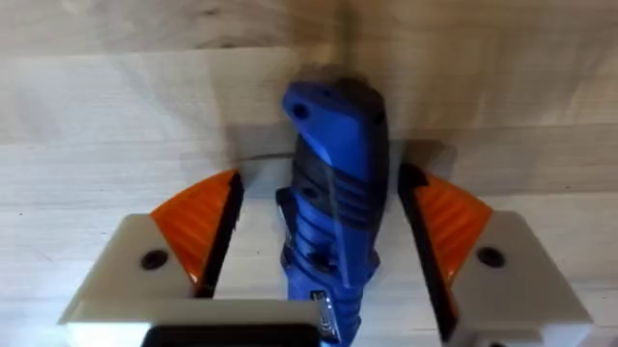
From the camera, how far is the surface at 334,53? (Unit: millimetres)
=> 171
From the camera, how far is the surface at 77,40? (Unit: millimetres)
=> 169
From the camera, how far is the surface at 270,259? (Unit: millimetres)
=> 248
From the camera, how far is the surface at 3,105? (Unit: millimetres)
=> 187
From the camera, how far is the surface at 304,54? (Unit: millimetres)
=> 172
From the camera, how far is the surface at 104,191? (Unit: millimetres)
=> 217
